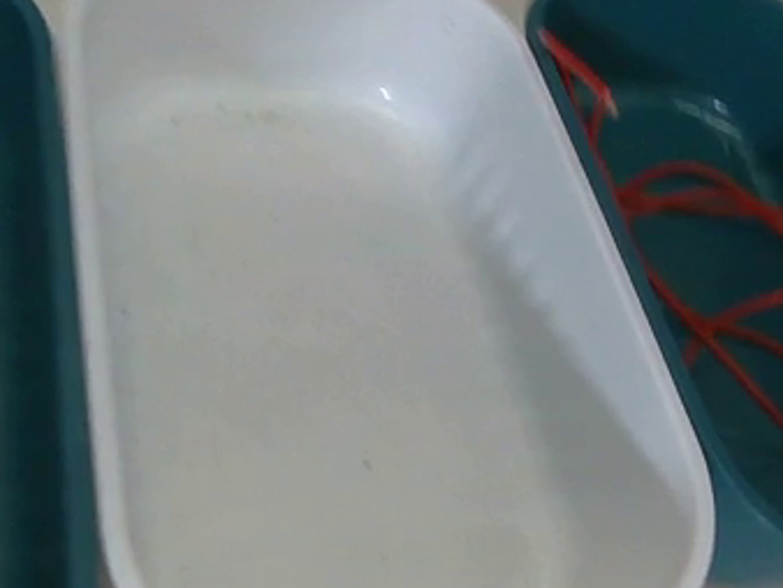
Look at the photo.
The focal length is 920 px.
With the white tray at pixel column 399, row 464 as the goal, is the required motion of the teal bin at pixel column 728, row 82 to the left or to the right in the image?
Left
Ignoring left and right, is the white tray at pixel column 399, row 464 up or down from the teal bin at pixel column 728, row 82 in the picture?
Down
